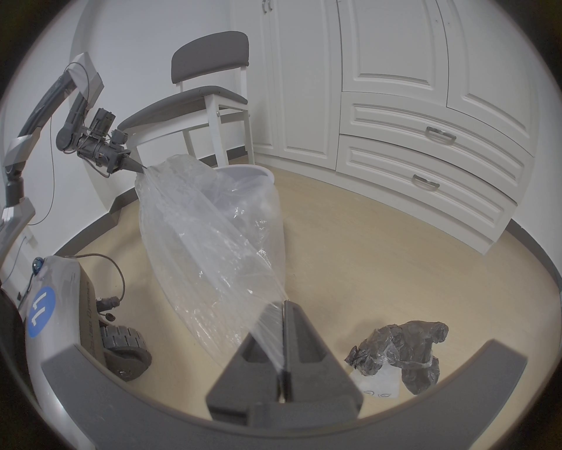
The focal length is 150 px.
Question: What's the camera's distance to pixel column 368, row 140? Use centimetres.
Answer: Approximately 51.2 cm.

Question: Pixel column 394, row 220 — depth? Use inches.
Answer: Approximately 20.3 in.

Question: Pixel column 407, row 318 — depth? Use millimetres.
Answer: Approximately 246 mm.

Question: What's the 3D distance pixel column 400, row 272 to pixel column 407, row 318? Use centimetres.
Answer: Approximately 13.3 cm.

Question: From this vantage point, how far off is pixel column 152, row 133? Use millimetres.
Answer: Approximately 315 mm.

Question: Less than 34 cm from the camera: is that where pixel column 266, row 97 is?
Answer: No.

